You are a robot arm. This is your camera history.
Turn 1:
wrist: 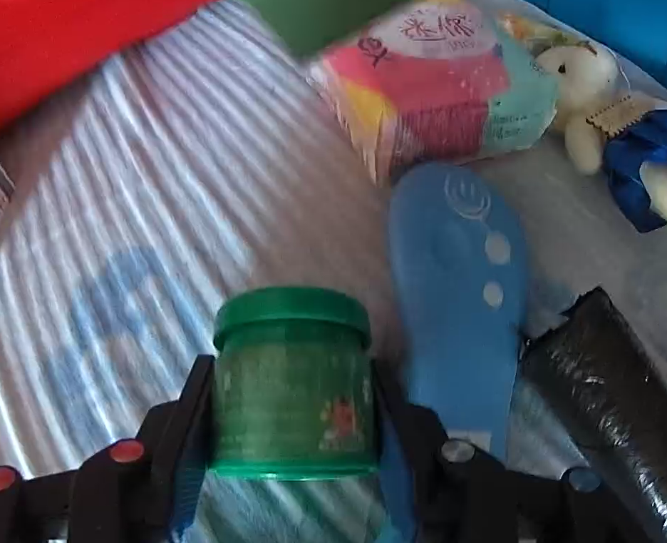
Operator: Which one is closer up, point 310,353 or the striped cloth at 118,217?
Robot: point 310,353
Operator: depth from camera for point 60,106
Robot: roughly 0.181 m
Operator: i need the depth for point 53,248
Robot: roughly 0.144 m
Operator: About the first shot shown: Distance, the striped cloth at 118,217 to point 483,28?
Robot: roughly 0.166 m
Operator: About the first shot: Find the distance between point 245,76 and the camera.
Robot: roughly 0.196 m
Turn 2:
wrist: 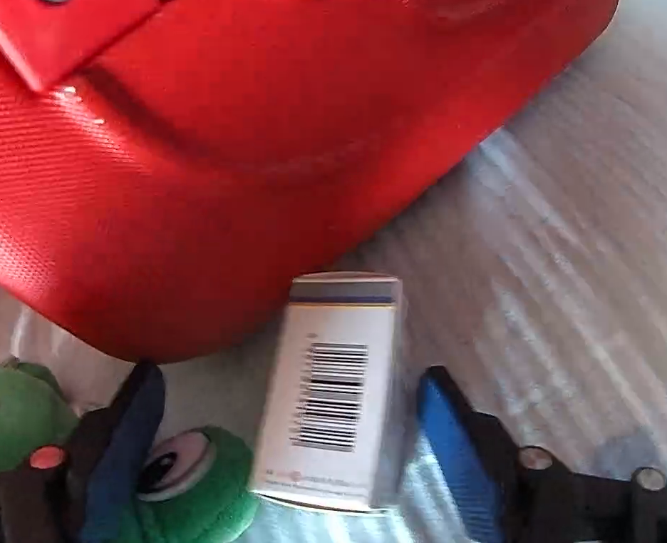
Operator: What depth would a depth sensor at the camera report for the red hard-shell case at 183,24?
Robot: roughly 0.061 m
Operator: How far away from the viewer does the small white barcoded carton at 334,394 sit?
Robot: roughly 0.098 m
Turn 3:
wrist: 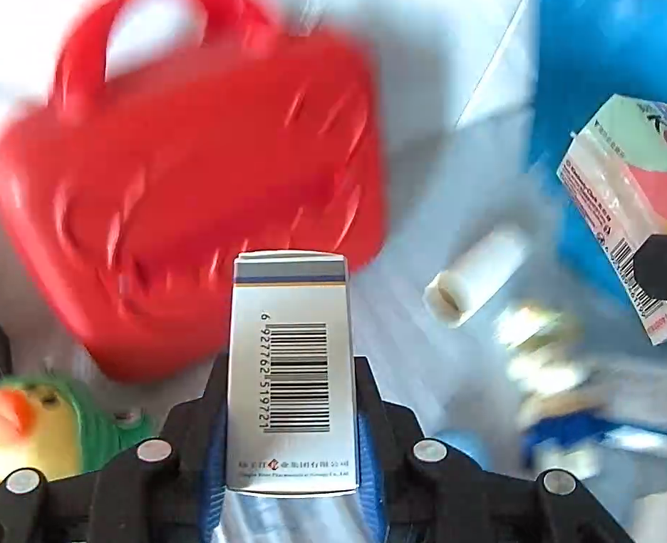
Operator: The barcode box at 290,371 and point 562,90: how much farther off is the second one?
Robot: roughly 0.158 m
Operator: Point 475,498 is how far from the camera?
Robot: roughly 0.064 m
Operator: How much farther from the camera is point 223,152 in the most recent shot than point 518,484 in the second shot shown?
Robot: 0.180 m
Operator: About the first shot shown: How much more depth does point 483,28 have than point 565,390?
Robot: roughly 0.047 m
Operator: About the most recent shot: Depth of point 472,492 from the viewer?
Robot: roughly 0.066 m
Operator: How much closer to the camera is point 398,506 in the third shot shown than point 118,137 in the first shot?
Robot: 0.104 m
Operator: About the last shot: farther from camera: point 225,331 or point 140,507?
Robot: point 225,331
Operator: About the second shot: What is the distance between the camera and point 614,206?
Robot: roughly 0.139 m
